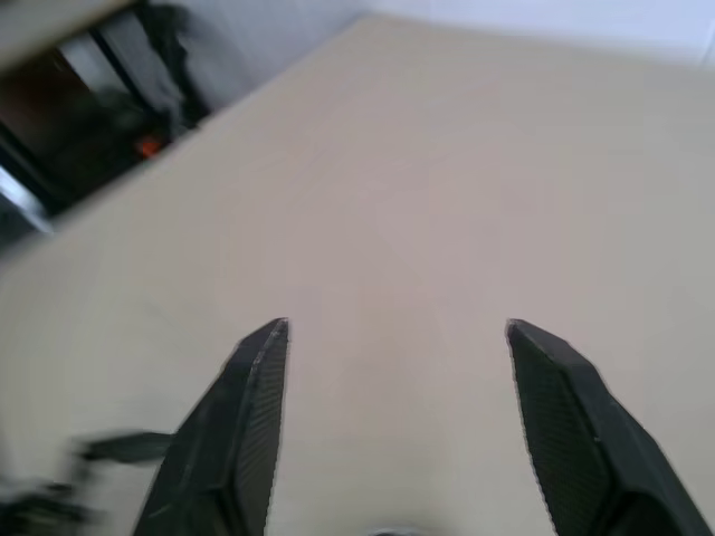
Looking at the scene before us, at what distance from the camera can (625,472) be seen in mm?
62

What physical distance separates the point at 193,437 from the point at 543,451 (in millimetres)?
63

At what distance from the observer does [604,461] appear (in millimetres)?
65

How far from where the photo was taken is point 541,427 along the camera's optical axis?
83 mm

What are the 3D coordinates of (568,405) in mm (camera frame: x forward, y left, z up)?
(74, -37, -25)

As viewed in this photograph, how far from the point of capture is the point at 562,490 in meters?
0.07

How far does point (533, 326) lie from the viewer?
97mm

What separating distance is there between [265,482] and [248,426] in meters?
0.01

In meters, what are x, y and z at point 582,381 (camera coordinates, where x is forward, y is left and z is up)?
(0.076, -0.040, -0.021)

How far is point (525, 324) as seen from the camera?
98 millimetres

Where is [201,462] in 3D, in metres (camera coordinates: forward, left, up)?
(0.064, 0.022, -0.030)

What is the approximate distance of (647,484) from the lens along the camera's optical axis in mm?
61

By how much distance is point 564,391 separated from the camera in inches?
2.99

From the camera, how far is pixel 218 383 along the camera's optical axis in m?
0.08
